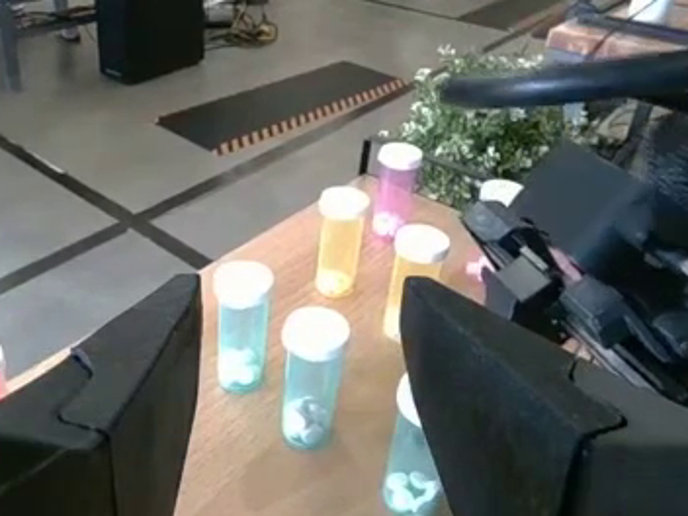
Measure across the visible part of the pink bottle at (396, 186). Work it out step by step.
True size ≈ 6.5 cm
Endpoints: (392, 238), (401, 142)
Apparent size = √((401 - 392)² + (238 - 142)²) = 96 px
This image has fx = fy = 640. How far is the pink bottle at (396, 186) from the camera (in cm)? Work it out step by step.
Depth = focal length · true size / apparent size = 640 · 6.5 / 96 = 43.3 cm
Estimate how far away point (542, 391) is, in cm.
6.6
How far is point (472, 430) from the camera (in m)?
0.080
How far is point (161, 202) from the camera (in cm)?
231.6
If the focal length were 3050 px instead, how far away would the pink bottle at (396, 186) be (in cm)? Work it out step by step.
Depth = focal length · true size / apparent size = 3050 · 6.5 / 96 = 206.5 cm
